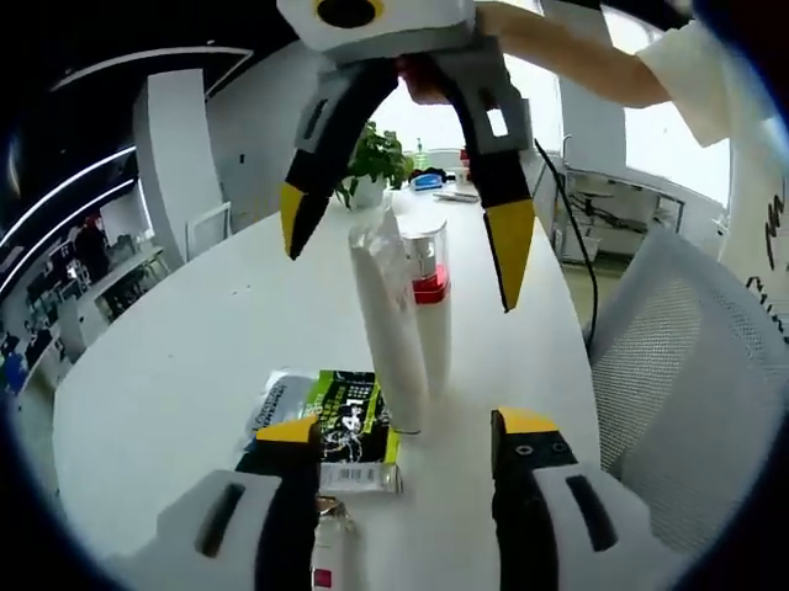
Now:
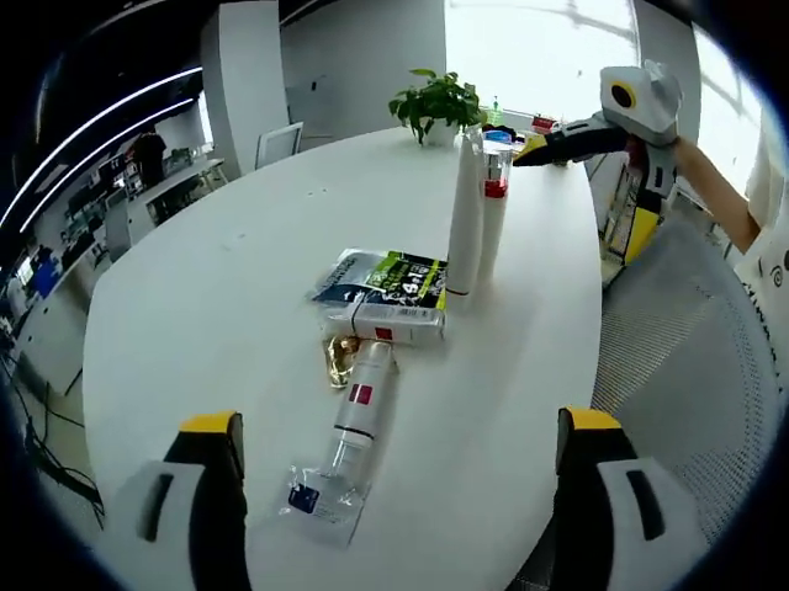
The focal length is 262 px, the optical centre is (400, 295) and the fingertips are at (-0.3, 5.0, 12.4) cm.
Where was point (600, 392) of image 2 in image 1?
[603, 462]
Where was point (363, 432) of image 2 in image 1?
out of view
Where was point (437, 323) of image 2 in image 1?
[388, 480]
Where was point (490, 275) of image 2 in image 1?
[446, 384]
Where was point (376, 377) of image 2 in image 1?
[332, 558]
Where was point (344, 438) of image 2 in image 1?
out of view
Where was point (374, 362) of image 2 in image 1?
[323, 542]
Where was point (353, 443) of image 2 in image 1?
out of view
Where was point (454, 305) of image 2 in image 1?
[408, 441]
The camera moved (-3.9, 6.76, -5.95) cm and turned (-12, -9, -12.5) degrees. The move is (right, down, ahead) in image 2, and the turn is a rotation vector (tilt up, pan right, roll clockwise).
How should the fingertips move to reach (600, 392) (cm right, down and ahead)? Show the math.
Same point in image 1: (603, 462)
Lens distortion: too large to triangulate
Estimated depth ≈ 19.3 cm
Right of the camera ≈ 20.3 cm
Down from the camera ≈ 9.8 cm
From the fingertips = (right, down, depth) - fingertips = (20.3, 9.8, 19.3) - (-0.3, 5.0, 12.4) = (20.6, 4.8, 6.9) cm
Between the fingers? no
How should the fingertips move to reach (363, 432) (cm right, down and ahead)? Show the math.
Same point in image 1: out of view, so can't triangulate
Estimated depth ≈ 16.5 cm
Right of the camera ≈ -2.6 cm
Down from the camera ≈ 9.7 cm
From the fingertips = (right, down, depth) - fingertips = (-2.6, 9.7, 16.5) - (-0.3, 5.0, 12.4) = (-2.3, 4.7, 4.1) cm
Between the fingers? no
